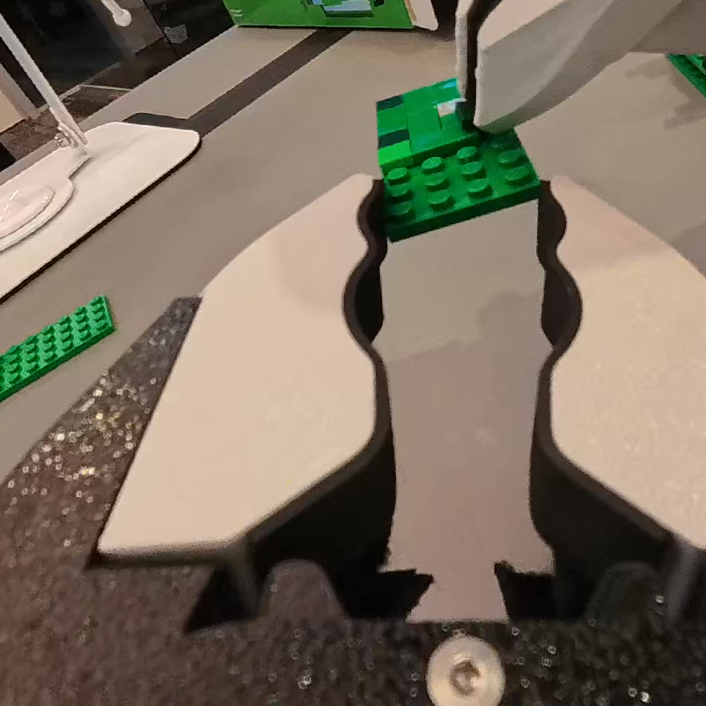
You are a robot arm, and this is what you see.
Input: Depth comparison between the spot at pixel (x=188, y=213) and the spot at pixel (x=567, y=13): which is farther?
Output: The spot at pixel (x=188, y=213)
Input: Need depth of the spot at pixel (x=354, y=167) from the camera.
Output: 337 millimetres
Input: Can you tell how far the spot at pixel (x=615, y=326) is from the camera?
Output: 85 millimetres
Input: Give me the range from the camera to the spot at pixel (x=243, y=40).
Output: 578 millimetres
